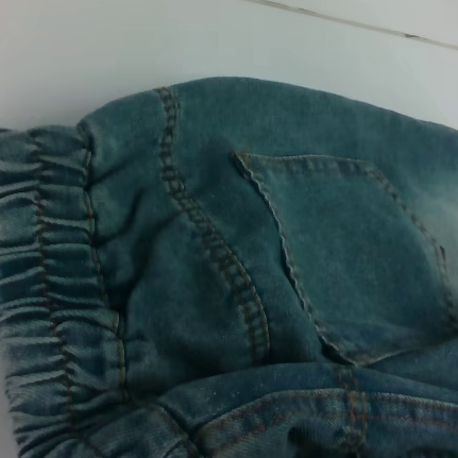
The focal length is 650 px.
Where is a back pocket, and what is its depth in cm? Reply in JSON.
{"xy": [366, 266], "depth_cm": 33.0}
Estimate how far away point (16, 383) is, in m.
0.213
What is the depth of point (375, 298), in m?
0.323
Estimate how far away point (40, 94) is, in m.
0.284
